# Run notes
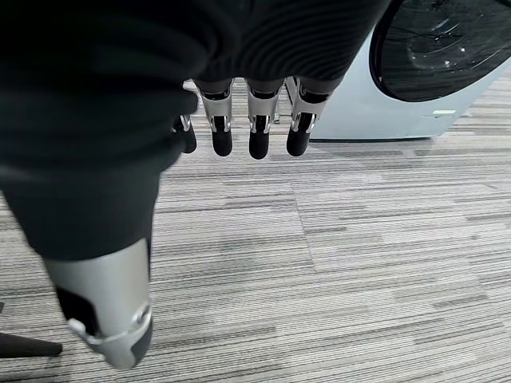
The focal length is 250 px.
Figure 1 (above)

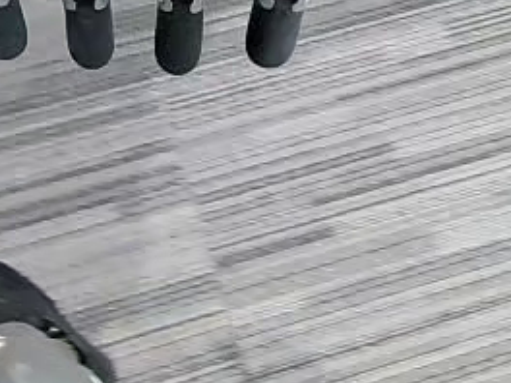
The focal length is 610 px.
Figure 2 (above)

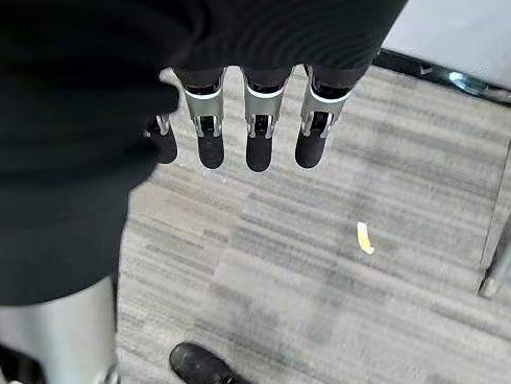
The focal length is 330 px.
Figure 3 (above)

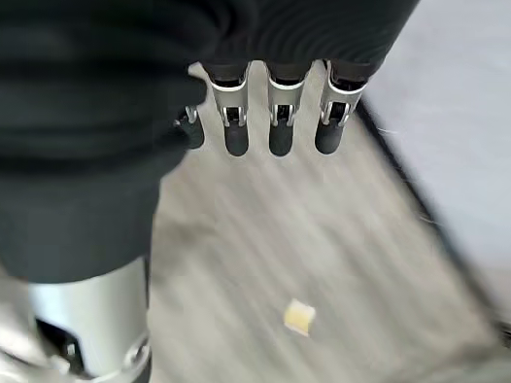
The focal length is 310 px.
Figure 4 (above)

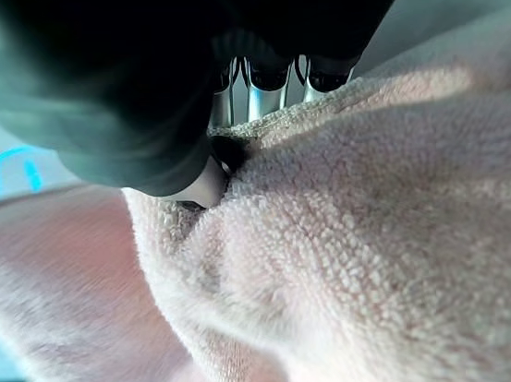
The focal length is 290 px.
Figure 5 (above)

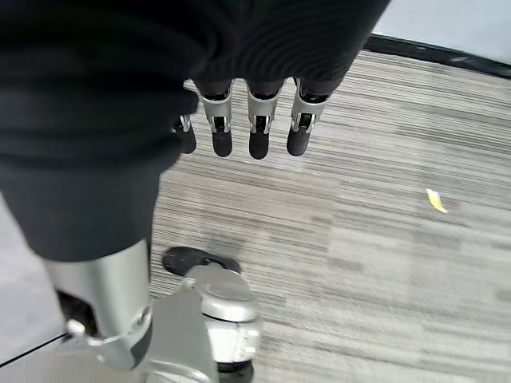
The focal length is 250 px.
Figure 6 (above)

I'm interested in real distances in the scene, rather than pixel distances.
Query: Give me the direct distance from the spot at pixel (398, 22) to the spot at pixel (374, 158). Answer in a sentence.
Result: The real-world distance between the spot at pixel (398, 22) and the spot at pixel (374, 158) is approximately 13.1 in.
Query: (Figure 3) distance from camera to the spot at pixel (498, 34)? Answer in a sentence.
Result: Relative to the camera, the spot at pixel (498, 34) sits at a depth of 25.3 in.
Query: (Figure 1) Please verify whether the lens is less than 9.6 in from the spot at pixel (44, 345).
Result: Nope.
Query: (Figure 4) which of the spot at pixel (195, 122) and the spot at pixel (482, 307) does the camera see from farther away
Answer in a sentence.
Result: Comparing the spot at pixel (195, 122) with the spot at pixel (482, 307), the object at greater depth is the spot at pixel (482, 307).
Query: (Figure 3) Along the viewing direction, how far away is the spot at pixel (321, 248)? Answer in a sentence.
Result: Seen from the camera, the spot at pixel (321, 248) lies at a depth of 24.9 in.
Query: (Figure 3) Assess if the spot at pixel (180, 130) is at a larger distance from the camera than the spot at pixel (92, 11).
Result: Yep.
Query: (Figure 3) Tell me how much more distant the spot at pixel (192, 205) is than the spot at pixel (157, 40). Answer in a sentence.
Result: The spot at pixel (192, 205) is more remote from the camera than the spot at pixel (157, 40) by 23.6 in.
